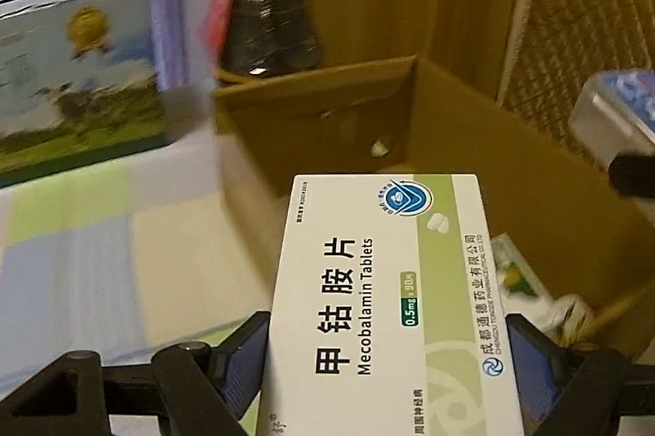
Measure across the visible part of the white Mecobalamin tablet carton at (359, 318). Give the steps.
Physical size ≈ 6.7 cm
Opposite edges: (272, 315), (503, 323)
Size in the image = √((503 - 272)² + (323 - 315)²) = 231 px
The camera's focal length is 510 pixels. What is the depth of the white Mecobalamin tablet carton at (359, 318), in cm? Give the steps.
Distance from the camera = focal length · physical size / size in the image = 510 · 6.7 / 231 = 14.8 cm
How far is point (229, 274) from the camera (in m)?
0.421
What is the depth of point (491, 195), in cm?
45.9
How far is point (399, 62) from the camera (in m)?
0.490
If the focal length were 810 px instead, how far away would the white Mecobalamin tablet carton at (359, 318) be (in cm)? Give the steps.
Distance from the camera = focal length · physical size / size in the image = 810 · 6.7 / 231 = 23.5 cm
